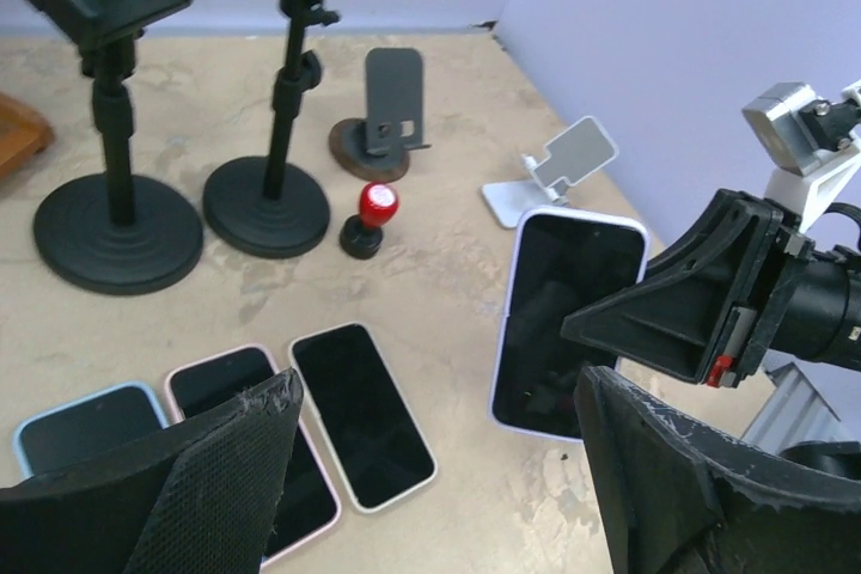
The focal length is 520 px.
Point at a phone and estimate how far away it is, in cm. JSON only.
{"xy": [382, 455], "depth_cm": 40.1}
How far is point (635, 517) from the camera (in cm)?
11.1
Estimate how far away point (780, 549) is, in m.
0.060
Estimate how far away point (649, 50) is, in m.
0.729
